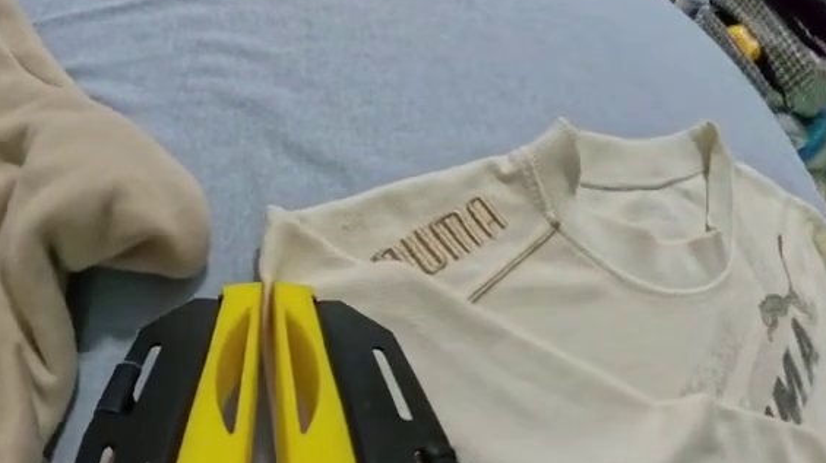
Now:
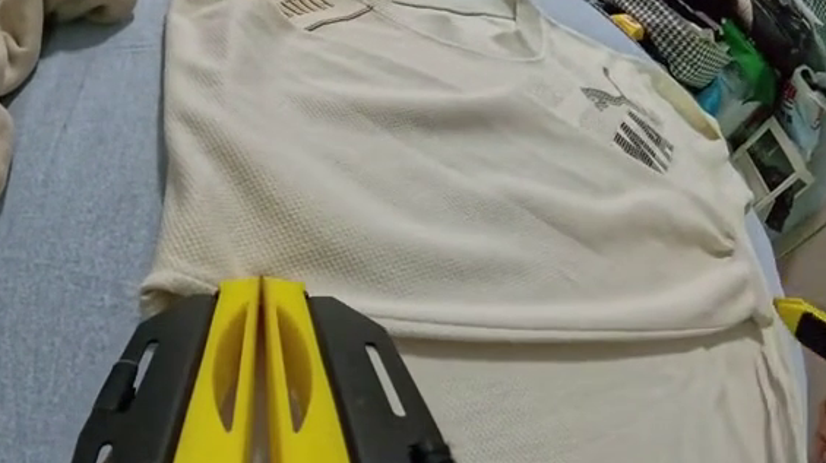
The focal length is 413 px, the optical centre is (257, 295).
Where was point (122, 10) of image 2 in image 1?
[189, 270]
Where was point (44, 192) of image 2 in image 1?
out of view
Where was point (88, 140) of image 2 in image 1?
out of view
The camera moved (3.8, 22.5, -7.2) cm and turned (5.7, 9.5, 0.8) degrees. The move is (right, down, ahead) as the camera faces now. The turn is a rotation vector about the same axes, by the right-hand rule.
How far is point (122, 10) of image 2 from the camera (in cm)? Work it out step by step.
In image 1: (189, 270)
Lens distortion: too large to triangulate
Depth ≈ 26.3 cm
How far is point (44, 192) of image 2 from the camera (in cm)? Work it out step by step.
In image 1: out of view, so can't triangulate
Depth ≈ 20.5 cm
